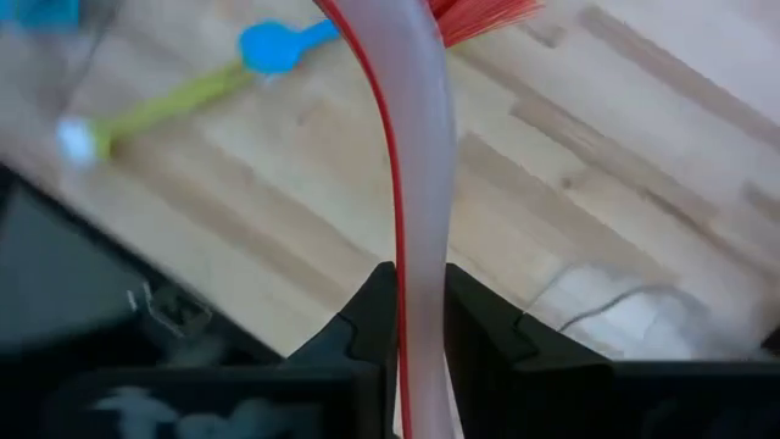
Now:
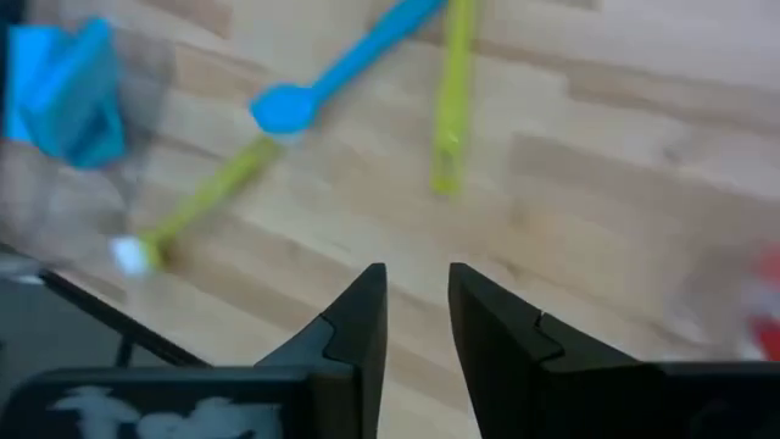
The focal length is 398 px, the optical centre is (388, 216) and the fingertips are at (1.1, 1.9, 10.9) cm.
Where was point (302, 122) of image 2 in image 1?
[287, 67]
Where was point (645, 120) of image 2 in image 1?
[560, 152]
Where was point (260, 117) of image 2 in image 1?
[246, 51]
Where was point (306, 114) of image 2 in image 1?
[291, 60]
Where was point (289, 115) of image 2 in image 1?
[275, 56]
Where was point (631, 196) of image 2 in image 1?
[532, 205]
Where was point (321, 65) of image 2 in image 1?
[312, 12]
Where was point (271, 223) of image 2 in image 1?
[232, 146]
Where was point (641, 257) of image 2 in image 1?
[526, 251]
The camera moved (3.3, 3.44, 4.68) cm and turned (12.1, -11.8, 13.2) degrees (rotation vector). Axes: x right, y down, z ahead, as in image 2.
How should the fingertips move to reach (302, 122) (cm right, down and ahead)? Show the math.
Same point in image 1: (287, 67)
Lens distortion: small
Corrected for the turn = (287, 67) rotated by (-12.1, 11.8, -13.2) degrees = (354, 175)
Parallax in y = 175 - 122 = 53 px
Pixels from centre = 175 - 216 = -41 px
Depth = (focal length * move down - pixels from centre * move ahead) / parallax = (398 * 3.44 - (-41) * 4.68) / 53 = (1369.12 - (-191.88)) / 53 = 1561 / 53 = 29.5 cm
Right of the camera = (x - centre x) * depth / focal length = (302 - 388) * 29.5 / 398 = -6.4 cm
Down from the camera = (y - centre y) * depth / focal length = (122 - 216) * 29.5 / 398 = -7.0 cm
From the fingertips = (right, down, depth) - fingertips = (-6.4, -7.0, 29.5) - (1.1, 1.9, 10.9) = (-7.5, -8.9, 18.6) cm
Would the fingertips close on that exact spot? no
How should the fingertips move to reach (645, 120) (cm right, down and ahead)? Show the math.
Same point in image 1: (560, 152)
Lens distortion: small
Corrected for the turn = (560, 152) rotated by (-12.1, 11.8, -13.2) degrees = (650, 183)
Parallax in y = 183 - 120 = 63 px
Pixels from centre = 183 - 216 = -33 px
Depth = (focal length * move down - pixels from centre * move ahead) / parallax = (398 * 3.44 - (-33) * 4.68) / 63 = (1369.12 - (-154.44)) / 63 = 1523.56 / 63 = 24.2 cm
Right of the camera: about 15.9 cm
Down from the camera: about -5.9 cm
From the fingertips = (right, down, depth) - fingertips = (15.9, -5.9, 24.2) - (1.1, 1.9, 10.9) = (14.8, -7.8, 13.3) cm
Would the fingertips close on that exact spot? no
